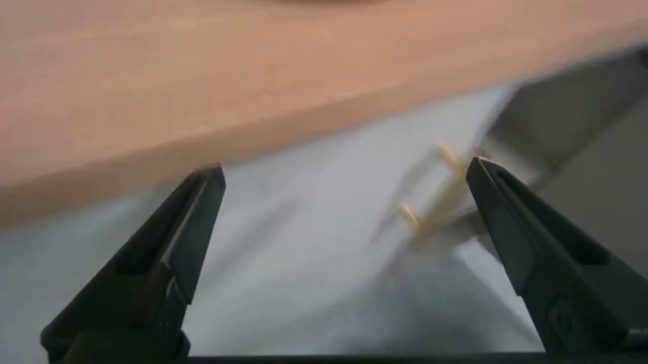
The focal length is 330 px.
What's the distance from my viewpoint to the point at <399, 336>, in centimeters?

Approximately 83.8 cm

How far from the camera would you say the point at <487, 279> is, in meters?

Approximately 0.893 m

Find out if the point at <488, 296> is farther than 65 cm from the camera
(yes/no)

Yes

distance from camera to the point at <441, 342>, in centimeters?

Approximately 83.1 cm

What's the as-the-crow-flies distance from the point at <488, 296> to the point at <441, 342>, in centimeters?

Approximately 19.6 cm

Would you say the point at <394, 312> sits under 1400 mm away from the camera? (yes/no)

Yes

